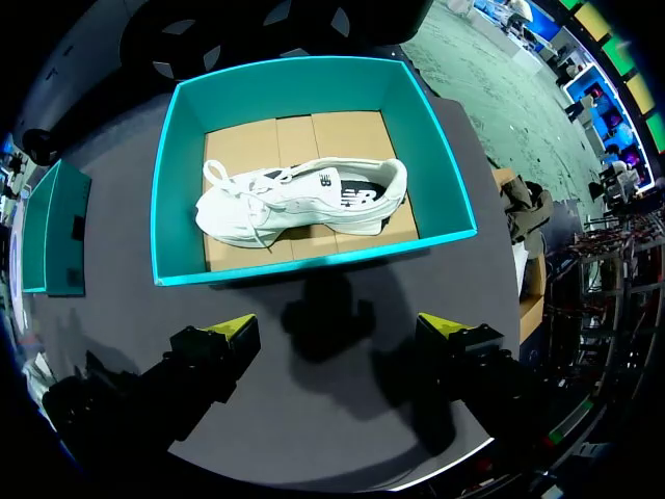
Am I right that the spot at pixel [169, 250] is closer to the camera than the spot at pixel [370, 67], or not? Yes
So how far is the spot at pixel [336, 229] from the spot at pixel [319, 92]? Just about 24 centimeters.
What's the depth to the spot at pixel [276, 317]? About 31 centimeters.
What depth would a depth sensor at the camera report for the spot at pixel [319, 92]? It's about 32 centimeters away.
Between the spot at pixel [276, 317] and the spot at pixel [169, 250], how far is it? Somewhere around 18 centimeters.
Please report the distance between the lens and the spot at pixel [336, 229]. Maybe 32 centimeters.
